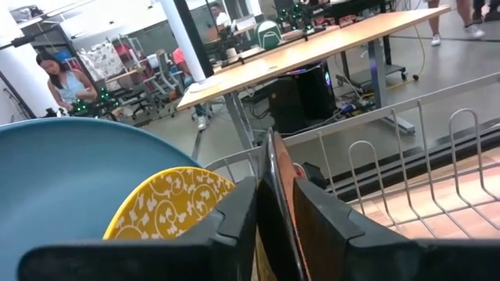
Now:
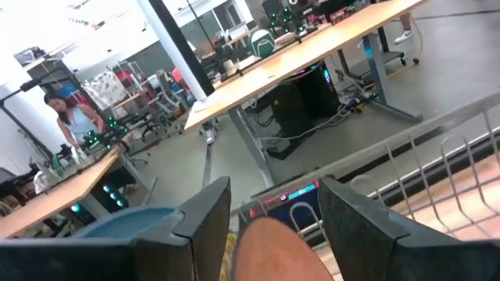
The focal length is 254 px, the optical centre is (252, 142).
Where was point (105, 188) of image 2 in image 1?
hidden
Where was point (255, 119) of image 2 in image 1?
[251, 110]
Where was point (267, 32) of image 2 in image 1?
[275, 24]
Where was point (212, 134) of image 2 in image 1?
[205, 121]
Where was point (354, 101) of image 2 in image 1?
[350, 107]
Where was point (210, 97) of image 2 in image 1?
[209, 79]
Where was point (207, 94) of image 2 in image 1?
[206, 76]
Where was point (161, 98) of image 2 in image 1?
[158, 78]
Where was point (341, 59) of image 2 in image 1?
[344, 65]
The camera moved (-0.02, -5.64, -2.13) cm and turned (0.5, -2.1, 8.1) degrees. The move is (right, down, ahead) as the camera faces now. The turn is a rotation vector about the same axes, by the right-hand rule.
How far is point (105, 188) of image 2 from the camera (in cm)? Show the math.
Match in image 1: hidden, so can't triangulate
Depth by eye ≈ 279.8 cm
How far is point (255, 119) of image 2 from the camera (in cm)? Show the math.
Match in image 1: (251, 110)
Lens distortion: small
With the camera's turn undone = (251, 110) rotated by (-0.5, 2.1, -8.1) degrees = (256, 112)
Shift in y = 112 - 119 = -7 px, too small to triangulate
Depth by eye ≈ 221.2 cm
